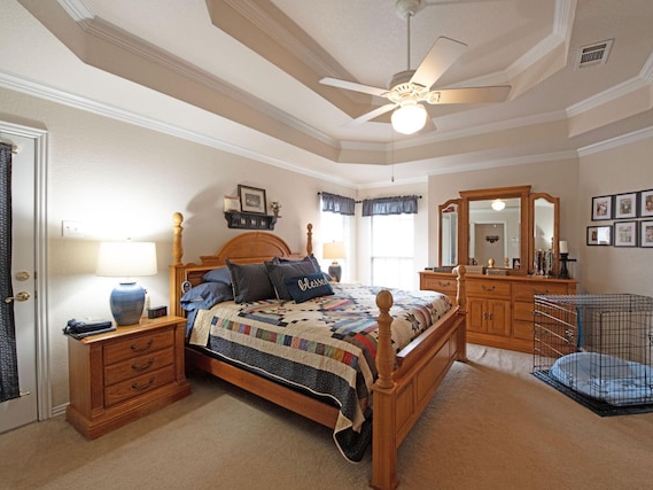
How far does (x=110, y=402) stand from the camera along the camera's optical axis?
2.22m

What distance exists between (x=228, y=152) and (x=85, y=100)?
135cm

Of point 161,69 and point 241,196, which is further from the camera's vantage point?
point 241,196

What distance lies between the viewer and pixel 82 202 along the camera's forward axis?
8.19ft

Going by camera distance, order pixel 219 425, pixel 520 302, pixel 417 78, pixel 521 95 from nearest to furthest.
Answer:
pixel 417 78
pixel 219 425
pixel 521 95
pixel 520 302

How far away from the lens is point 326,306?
8.71 ft

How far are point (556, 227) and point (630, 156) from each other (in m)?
1.03

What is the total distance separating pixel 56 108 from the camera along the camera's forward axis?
7.81ft

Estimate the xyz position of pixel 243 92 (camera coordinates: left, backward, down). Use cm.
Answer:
(81, -300, -151)

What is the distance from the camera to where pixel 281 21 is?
228cm

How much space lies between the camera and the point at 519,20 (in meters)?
2.16

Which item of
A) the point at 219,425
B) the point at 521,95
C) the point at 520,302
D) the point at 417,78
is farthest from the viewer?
the point at 520,302

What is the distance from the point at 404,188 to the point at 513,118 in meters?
2.11

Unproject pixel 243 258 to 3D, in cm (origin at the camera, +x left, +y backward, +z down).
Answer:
(99, -369, 17)

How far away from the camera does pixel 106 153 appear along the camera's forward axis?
2.62 meters

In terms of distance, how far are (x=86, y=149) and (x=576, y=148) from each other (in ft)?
16.9

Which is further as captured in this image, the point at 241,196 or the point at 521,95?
the point at 241,196

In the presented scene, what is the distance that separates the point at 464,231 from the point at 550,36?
253 centimetres

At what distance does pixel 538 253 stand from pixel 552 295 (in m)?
0.67

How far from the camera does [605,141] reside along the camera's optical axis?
128 inches

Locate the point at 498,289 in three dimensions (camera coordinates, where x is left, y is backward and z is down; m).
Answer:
(-2.22, -3.71, 0.57)

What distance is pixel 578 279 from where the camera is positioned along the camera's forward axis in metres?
3.62
